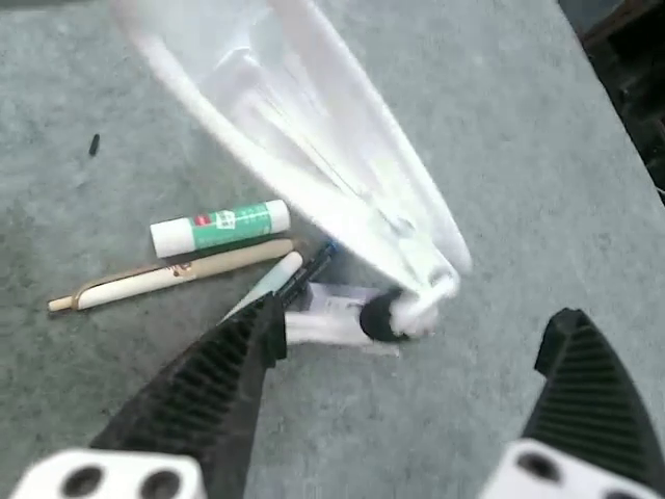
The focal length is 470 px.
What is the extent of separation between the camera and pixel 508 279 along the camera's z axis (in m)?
0.36

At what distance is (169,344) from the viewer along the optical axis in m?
0.27

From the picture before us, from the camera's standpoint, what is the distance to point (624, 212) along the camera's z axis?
0.41 meters

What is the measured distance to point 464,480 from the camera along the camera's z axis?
0.32 meters

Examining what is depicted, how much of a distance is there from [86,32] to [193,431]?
27.6 centimetres

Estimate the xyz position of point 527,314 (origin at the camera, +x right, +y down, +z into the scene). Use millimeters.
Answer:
(151, 53, 359)

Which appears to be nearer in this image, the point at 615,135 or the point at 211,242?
the point at 211,242

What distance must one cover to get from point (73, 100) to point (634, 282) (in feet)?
1.44

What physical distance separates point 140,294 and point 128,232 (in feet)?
0.12

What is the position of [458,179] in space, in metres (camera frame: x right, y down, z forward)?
(0.098, -0.049, 0.355)

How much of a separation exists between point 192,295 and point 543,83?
1.082 feet

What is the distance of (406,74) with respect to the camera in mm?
352

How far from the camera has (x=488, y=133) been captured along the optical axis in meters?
0.37

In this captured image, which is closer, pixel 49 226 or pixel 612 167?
pixel 49 226

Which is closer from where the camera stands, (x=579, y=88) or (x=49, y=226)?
(x=49, y=226)

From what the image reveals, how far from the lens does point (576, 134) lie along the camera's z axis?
15.82 inches

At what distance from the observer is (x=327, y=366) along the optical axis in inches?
11.85

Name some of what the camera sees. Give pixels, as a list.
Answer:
- pouch (313, 156)
